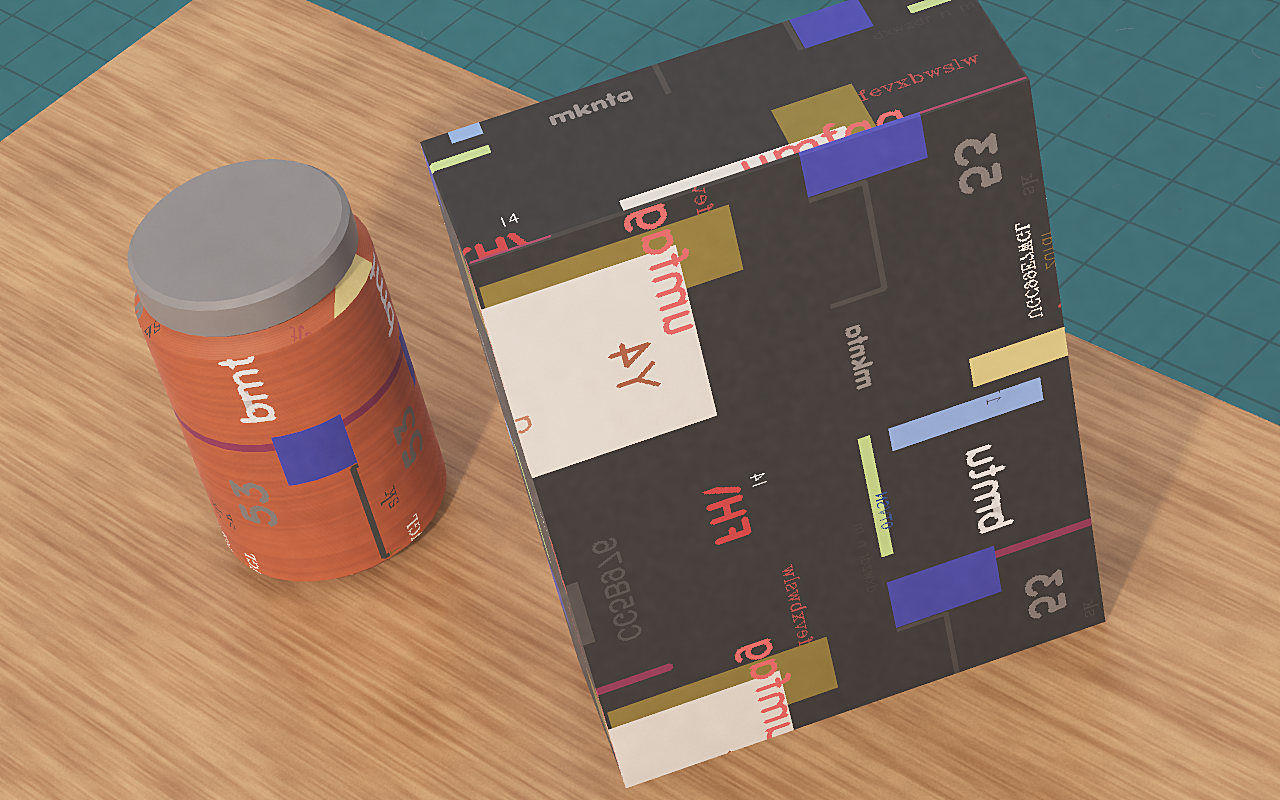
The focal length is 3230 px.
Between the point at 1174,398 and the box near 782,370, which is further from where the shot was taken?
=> point at 1174,398
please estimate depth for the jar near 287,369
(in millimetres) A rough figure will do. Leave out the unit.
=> 1020
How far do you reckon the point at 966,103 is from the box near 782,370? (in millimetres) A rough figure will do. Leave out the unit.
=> 95
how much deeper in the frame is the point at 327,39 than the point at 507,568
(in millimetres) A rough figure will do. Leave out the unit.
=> 243
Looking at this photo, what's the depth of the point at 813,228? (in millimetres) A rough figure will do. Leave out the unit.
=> 878
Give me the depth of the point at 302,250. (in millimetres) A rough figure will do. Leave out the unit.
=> 1016
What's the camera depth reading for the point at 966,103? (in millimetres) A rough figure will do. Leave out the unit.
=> 865
